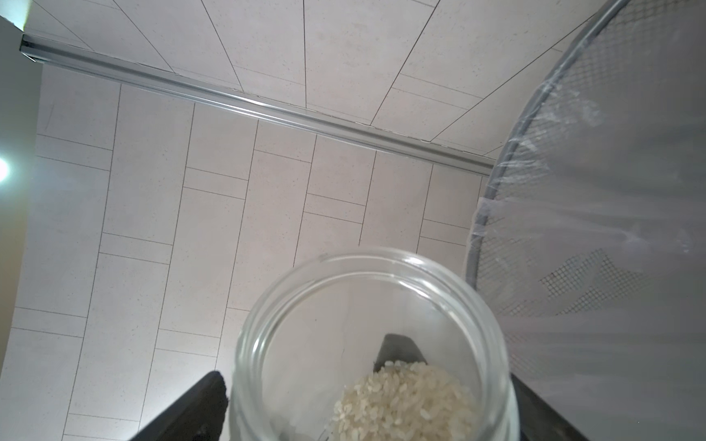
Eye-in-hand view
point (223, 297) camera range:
57cm
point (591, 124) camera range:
16cm
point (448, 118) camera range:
48cm
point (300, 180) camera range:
59cm
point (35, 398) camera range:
53cm
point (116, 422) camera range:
55cm
